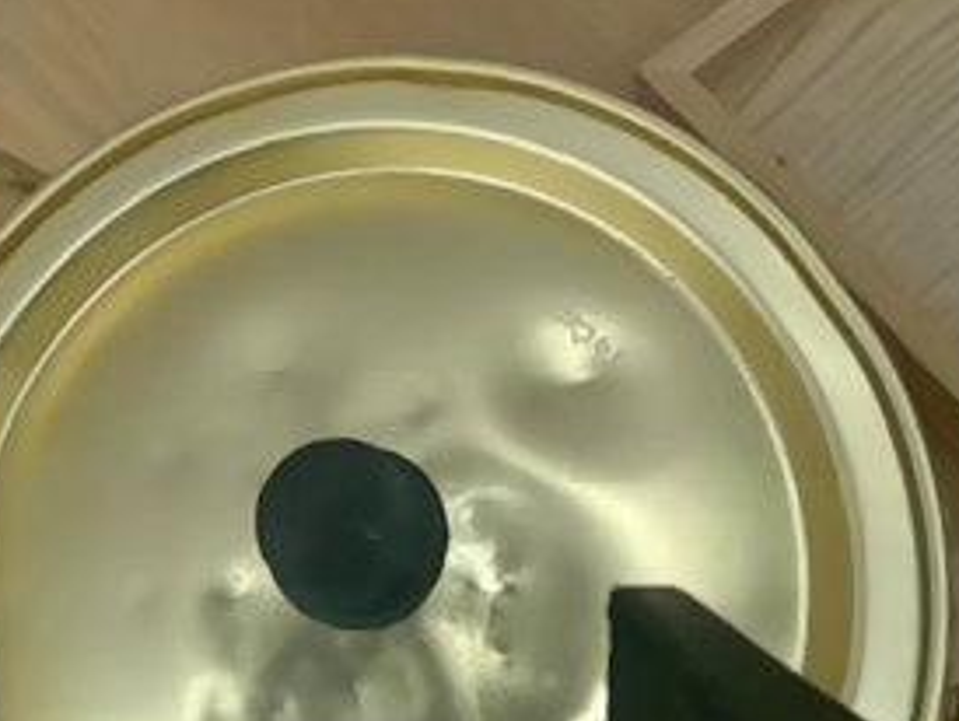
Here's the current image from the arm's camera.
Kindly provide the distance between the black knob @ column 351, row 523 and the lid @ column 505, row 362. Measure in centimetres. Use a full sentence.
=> As the crow flies, the black knob @ column 351, row 523 to the lid @ column 505, row 362 is 4.7 centimetres.
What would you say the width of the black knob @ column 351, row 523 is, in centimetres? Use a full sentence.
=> To fit around the black knob @ column 351, row 523, the fingers should spread 2.6 centimetres.
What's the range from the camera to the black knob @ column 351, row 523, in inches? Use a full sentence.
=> From the lens, the black knob @ column 351, row 523 is about 7.3 inches away.
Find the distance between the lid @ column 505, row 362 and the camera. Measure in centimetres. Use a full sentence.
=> From the viewpoint of this photo, the lid @ column 505, row 362 is 22.1 centimetres away.
